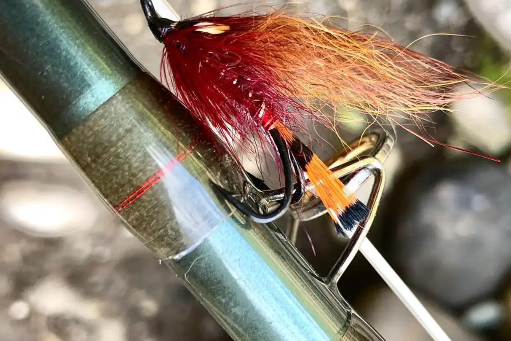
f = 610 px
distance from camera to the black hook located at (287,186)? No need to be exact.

2 in.

